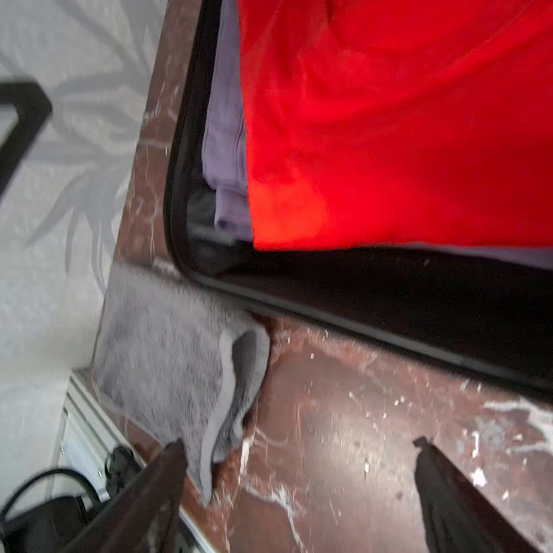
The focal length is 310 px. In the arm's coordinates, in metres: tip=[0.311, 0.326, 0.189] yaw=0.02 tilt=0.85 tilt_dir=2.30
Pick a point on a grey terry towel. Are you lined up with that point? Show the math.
Grey terry towel: at (182, 352)
Where the gripper would land if lowered straight down: (433, 378)
Offset right in the image ≈ -0.264 m
Offset up in the image ≈ 0.011 m
Image right, in the arm's axes = (cos(yaw), sin(yaw)) = (cos(0.02), sin(0.02)) = (1.000, 0.020)
Image up, in the arm's axes = (-sin(yaw), cos(yaw)) = (-0.020, 1.000)
Move = offset right × image right + offset up × image up = -0.264 × (1.000, 0.020) + 0.011 × (-0.020, 1.000) = (-0.264, 0.006) m
Target = tip + move = (0.311, 0.326) + (-0.264, 0.006) = (0.047, 0.332) m
Distance to move = √((-0.264)² + 0.006²) = 0.264 m
Lined up (within 0.02 m)? 0.264 ≥ 0.02, so no
